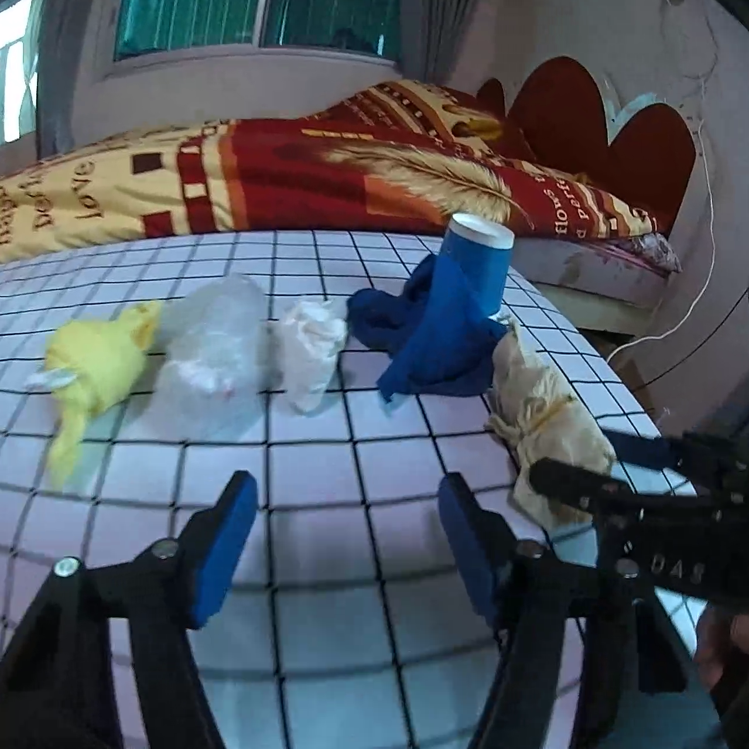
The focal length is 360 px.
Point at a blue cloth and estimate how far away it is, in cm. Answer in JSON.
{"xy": [440, 340], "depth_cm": 19.9}
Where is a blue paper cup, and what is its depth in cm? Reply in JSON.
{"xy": [476, 242], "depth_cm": 23.7}
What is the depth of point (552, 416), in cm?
16.1
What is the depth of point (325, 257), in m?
0.361
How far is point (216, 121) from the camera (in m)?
0.936
